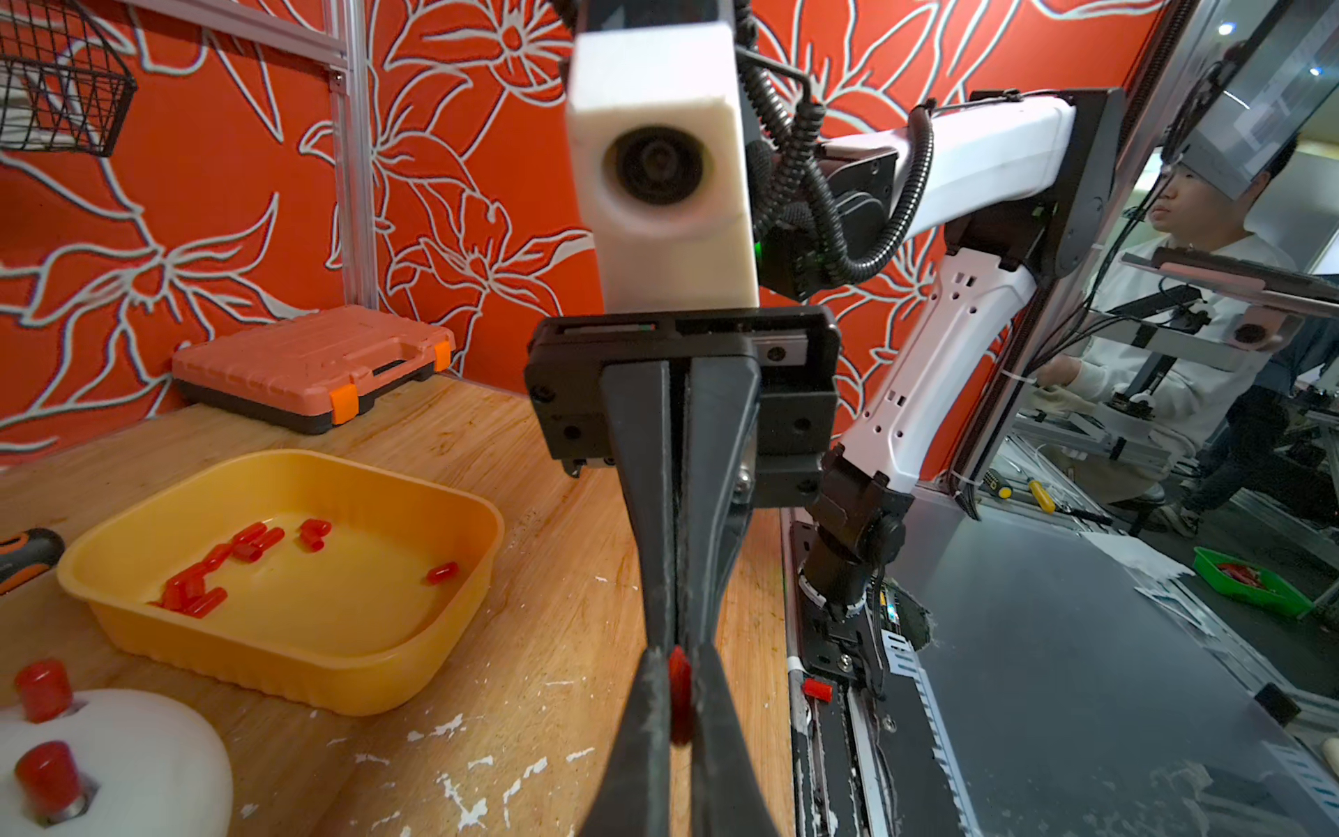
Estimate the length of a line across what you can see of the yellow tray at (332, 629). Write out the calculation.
True size ≈ 18.7 cm
Opposite edges: (242, 685), (308, 452)
Size in the image = √((308 - 242)² + (685 - 452)²) = 242 px
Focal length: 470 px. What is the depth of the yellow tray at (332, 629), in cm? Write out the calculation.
Distance from the camera = focal length × true size / size in the image = 470 × 18.7 / 242 = 36.3 cm
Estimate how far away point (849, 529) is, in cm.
42.2
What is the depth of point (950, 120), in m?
0.270
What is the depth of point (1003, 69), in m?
0.566
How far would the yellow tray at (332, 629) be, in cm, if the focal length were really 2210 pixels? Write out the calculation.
Distance from the camera = focal length × true size / size in the image = 2210 × 18.7 / 242 = 170.8 cm
